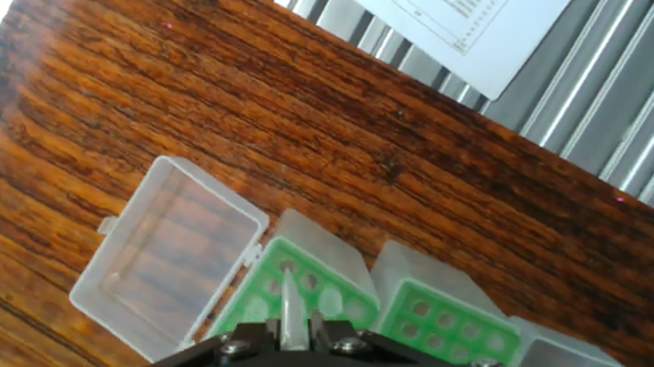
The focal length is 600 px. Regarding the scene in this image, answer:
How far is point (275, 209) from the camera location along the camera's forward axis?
52.9 cm

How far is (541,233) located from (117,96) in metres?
0.385

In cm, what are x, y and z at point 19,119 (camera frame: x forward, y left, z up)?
(51.3, 26.7, 5.6)

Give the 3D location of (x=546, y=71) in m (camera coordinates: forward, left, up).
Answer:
(0.512, -0.185, 0.095)

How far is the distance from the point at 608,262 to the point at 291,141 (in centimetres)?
29.5

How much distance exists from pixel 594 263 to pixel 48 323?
1.604 feet

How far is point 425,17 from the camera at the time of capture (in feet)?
1.647

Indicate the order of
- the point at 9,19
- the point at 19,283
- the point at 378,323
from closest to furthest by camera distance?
the point at 378,323 → the point at 9,19 → the point at 19,283

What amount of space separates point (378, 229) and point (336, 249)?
6.7 centimetres

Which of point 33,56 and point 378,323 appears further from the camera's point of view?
point 33,56

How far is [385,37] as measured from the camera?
50.6 centimetres

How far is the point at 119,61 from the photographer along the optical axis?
50.6cm

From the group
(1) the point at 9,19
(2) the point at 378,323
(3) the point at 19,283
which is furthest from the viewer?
(3) the point at 19,283

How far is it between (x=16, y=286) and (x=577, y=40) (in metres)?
0.533

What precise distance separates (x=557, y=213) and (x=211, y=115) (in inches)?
12.25

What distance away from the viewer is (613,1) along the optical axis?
50.4 cm

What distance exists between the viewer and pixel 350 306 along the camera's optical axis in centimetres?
40.3

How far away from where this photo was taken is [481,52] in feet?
1.664

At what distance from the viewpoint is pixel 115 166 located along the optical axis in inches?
20.51

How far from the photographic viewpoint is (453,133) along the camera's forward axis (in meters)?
0.519

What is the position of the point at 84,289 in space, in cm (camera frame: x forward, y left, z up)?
(43.4, 17.6, -7.7)

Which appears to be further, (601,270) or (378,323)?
(601,270)

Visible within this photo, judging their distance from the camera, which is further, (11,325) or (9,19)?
(11,325)
